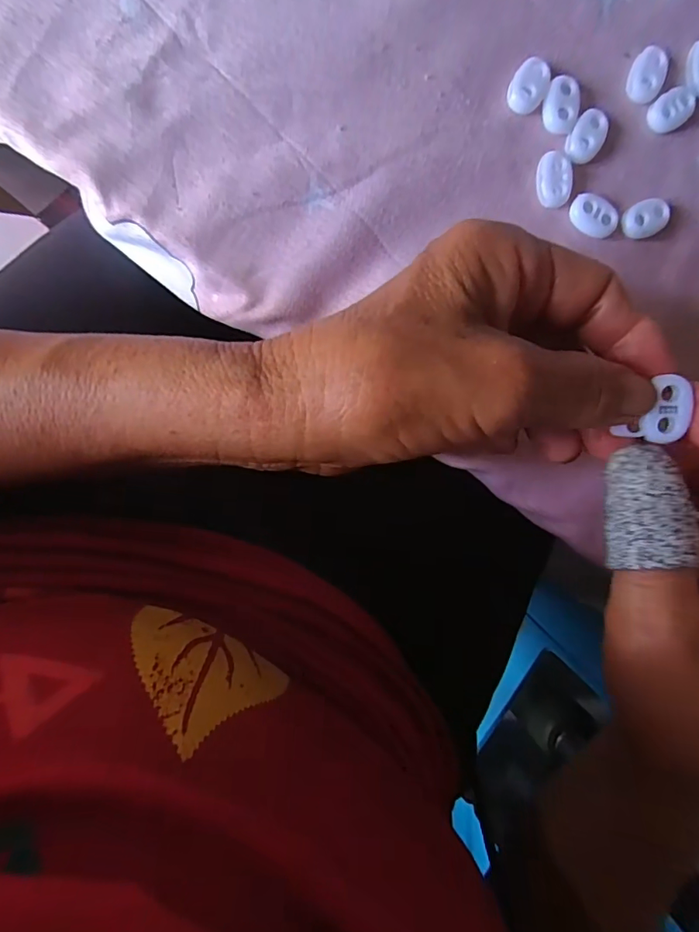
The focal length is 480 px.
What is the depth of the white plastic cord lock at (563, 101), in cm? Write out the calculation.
Edges: (569, 75), (554, 134)
Physical span ≈ 2.6 cm
Apparent span = √((569 - 554)² + (134 - 75)²) = 61 px
Distance from the camera = focal length · physical span / apparent span = 480 · 2.6 / 61 = 20.5 cm
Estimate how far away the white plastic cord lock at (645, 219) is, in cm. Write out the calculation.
Edges: (621, 219), (670, 219)
Physical span ≈ 2.2 cm
Apparent span = 670 - 621 = 49 px
Distance from the camera = focal length · physical span / apparent span = 480 · 2.2 / 49 = 21.6 cm
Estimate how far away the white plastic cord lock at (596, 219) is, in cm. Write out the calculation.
Edges: (568, 216), (618, 216)
Physical span ≈ 2.2 cm
Apparent span = 618 - 568 = 50 px
Distance from the camera = focal length · physical span / apparent span = 480 · 2.2 / 50 = 21.1 cm
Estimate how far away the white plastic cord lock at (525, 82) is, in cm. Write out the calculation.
Edges: (543, 60), (515, 113)
Physical span ≈ 2.6 cm
Apparent span = √((543 - 515)² + (113 - 60)²) = 60 px
Distance from the camera = focal length · physical span / apparent span = 480 · 2.6 / 60 = 20.8 cm
